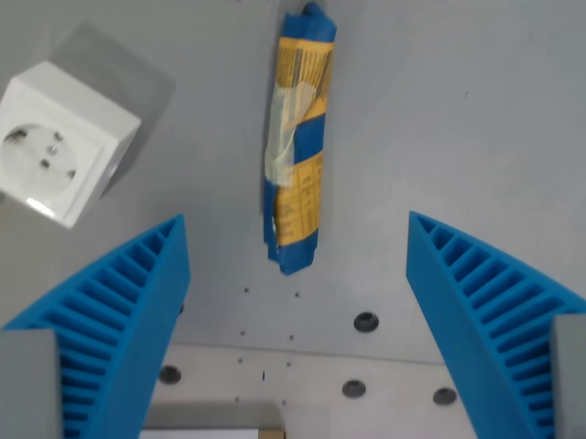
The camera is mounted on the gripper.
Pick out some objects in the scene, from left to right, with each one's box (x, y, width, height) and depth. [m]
1. white power socket: [0, 62, 141, 166]; 0.310 m
2. blue and yellow packet: [264, 3, 73, 271]; 0.324 m

